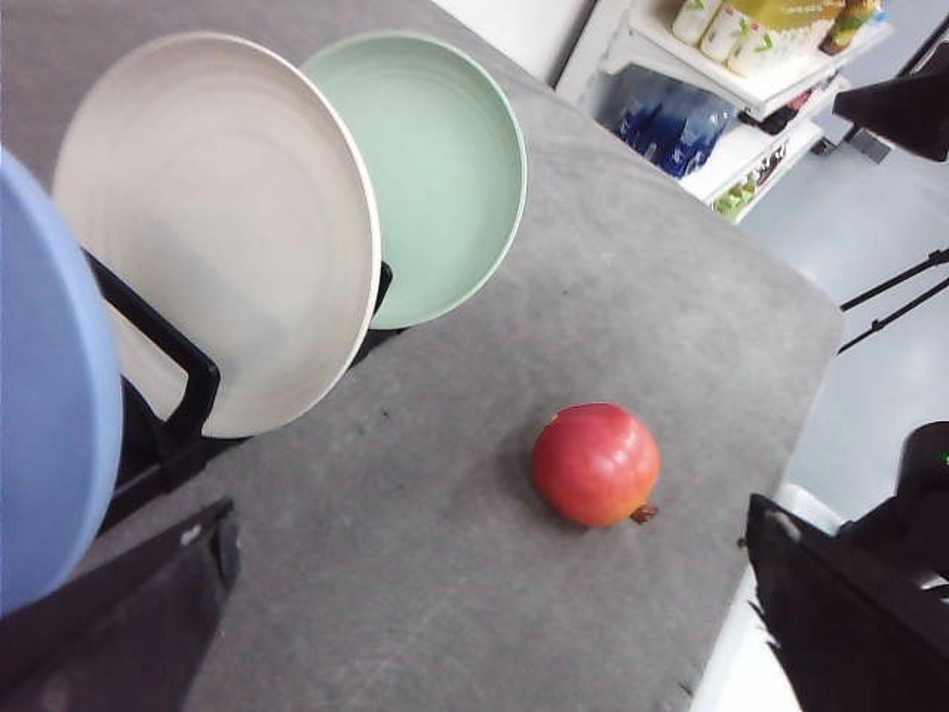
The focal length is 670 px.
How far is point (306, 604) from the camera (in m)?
0.343
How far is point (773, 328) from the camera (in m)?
0.750
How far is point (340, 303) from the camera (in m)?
0.351
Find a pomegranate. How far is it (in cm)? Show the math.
Position in the image: (596, 465)
Endpoints: (533, 465), (660, 465)
Span in pixels = 660 − 533 = 127 px
Real span ≈ 8.3 cm
Distance from the camera = focal length × real span / span in pixels = 670 × 8.3 / 127 = 43.8 cm
